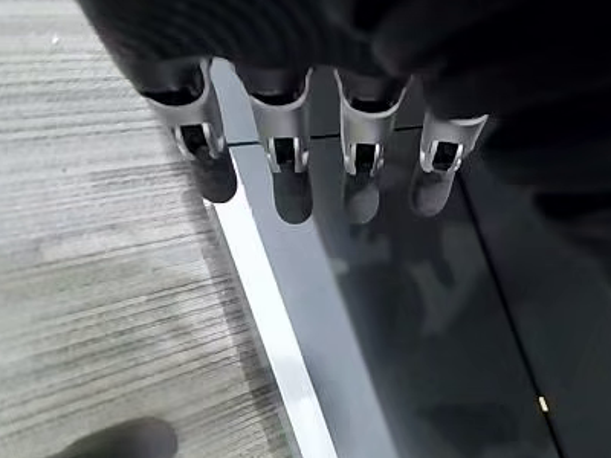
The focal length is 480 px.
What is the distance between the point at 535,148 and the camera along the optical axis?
0.06 metres

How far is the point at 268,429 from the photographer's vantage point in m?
0.53

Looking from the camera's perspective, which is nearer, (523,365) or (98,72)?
(523,365)

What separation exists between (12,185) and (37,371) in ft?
0.62

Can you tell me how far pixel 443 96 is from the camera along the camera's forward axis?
0.218 feet

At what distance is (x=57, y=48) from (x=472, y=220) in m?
0.50

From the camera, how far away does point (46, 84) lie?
0.58 metres

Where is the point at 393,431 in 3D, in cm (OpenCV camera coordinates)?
(8.2, 19.1, 42.7)

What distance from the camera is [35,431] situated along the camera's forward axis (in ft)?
1.53

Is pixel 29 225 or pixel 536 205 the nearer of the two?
pixel 536 205

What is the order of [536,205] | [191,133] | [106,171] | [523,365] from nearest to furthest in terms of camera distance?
[536,205] < [191,133] < [523,365] < [106,171]

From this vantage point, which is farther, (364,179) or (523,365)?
(523,365)

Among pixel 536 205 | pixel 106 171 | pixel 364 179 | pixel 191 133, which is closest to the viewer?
pixel 536 205

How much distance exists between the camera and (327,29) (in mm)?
72

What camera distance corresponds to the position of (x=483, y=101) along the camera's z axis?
2.46 inches

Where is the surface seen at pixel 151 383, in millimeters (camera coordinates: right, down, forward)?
(-160, 164, 508)

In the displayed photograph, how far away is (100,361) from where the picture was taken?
1.641 ft

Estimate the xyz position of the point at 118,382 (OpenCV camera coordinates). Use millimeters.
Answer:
(-189, 158, 499)

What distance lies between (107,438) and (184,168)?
12.04 inches

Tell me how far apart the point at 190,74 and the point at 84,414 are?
1.551ft

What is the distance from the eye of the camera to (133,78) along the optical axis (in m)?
0.10

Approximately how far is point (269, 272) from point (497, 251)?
0.26m

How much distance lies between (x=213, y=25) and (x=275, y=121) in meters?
0.08
